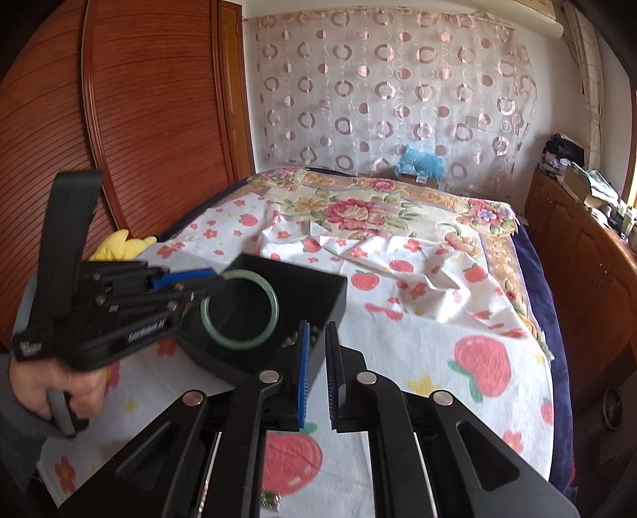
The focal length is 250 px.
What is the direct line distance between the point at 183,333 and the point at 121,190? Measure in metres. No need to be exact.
0.84
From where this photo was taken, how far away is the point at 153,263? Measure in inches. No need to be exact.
14
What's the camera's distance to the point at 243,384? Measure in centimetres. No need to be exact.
7
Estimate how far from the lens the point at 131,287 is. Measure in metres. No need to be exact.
0.15
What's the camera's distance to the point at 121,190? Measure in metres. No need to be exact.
0.66
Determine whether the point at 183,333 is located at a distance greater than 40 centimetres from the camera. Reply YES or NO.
NO
